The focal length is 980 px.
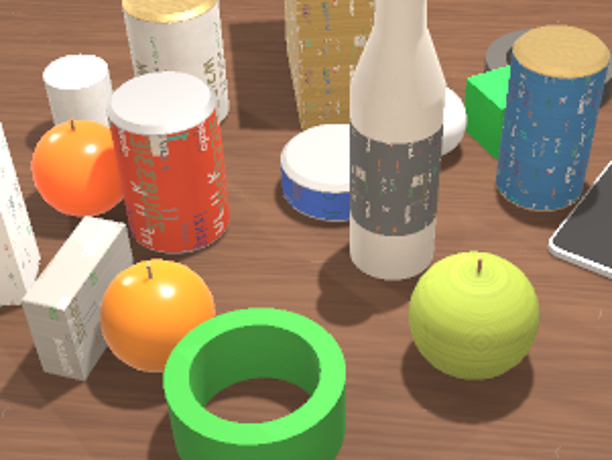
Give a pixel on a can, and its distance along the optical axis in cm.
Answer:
(177, 31), 76.4 cm

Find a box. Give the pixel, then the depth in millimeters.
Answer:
[76, 298], 595 millimeters

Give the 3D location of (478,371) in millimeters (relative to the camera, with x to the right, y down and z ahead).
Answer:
(103, 84, 582)

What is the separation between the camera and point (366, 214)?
65.9 centimetres

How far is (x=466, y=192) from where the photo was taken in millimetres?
761

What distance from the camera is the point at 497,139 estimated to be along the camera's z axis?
782mm

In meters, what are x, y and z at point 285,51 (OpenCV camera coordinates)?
(-0.018, -0.164, 0.929)

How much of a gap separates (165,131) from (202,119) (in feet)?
0.087

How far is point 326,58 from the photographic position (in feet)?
2.589

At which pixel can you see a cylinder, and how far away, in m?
(78, 88), 0.776 m

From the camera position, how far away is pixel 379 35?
23.24 inches

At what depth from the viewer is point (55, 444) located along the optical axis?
58.6cm

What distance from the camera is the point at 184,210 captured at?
0.687 metres

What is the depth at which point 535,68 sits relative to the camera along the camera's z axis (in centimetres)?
66.8

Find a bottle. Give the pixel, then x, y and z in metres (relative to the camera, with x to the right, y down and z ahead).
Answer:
[397,119], at (0.056, -0.067, 0.603)
